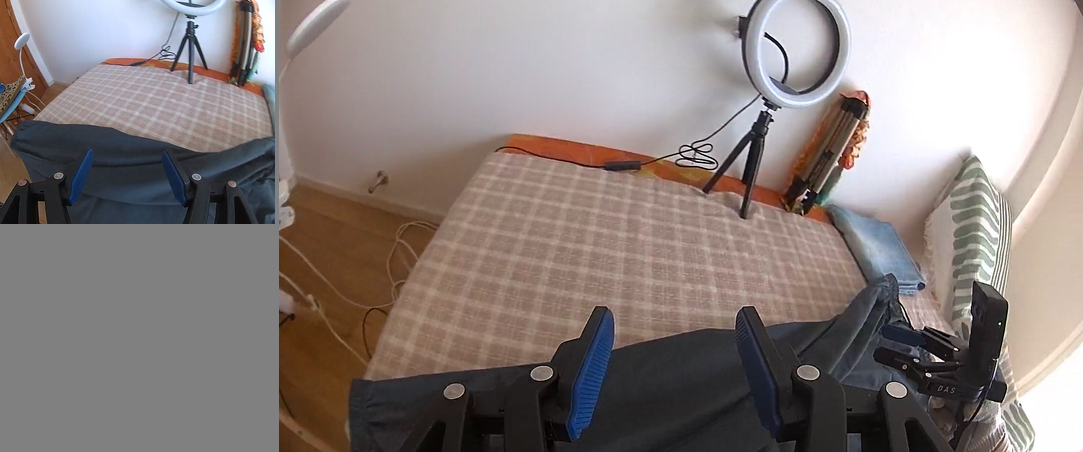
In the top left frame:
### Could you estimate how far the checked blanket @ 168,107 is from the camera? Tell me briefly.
Estimated at 34.5cm.

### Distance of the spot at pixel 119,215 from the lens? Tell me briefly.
Around 17.3cm.

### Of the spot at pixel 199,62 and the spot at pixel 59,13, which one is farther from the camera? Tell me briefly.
It's the spot at pixel 59,13.

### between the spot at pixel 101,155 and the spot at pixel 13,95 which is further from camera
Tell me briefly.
I'd go with the spot at pixel 13,95.

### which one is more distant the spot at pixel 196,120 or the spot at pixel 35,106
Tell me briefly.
The spot at pixel 35,106 sits farther back.

